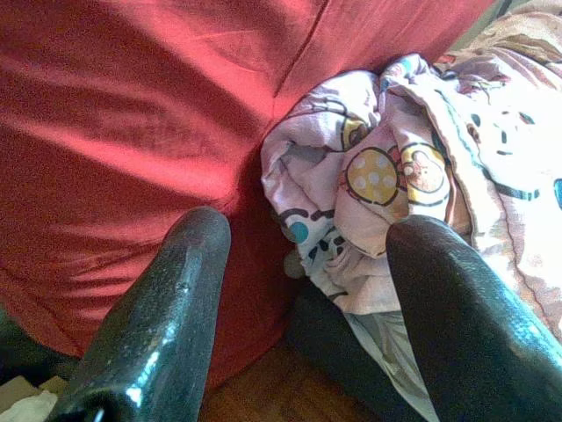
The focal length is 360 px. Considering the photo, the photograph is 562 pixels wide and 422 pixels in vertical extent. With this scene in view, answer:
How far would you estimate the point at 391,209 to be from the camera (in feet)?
1.227

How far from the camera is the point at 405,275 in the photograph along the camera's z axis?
0.303 ft

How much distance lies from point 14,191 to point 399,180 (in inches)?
13.23

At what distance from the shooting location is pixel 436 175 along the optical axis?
1.194 ft

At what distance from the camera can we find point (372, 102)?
465 millimetres

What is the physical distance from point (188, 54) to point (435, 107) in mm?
289

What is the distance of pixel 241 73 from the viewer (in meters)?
0.273

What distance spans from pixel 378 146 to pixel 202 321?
0.368m

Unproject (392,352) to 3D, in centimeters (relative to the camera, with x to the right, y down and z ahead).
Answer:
(15.7, 20.0, 49.1)

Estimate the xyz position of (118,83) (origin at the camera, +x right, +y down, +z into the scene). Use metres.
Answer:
(-0.090, -0.070, 0.196)

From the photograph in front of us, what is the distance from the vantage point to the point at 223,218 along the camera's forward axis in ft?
0.327

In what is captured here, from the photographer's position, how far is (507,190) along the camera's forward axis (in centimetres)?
38.6

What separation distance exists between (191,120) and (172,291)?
0.746ft

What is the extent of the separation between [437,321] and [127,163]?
230 millimetres

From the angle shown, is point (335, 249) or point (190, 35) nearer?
point (190, 35)

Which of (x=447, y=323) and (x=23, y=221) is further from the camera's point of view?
(x=23, y=221)

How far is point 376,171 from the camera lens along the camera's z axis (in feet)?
1.301

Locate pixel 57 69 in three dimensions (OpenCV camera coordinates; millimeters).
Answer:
(-108, -68, 170)

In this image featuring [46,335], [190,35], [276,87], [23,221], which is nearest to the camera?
[190,35]

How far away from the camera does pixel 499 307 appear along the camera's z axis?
2.43 inches

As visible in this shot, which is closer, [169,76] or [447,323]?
[447,323]

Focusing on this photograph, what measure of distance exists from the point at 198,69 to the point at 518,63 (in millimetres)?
832

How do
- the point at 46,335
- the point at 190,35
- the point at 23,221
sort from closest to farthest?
the point at 190,35 → the point at 23,221 → the point at 46,335
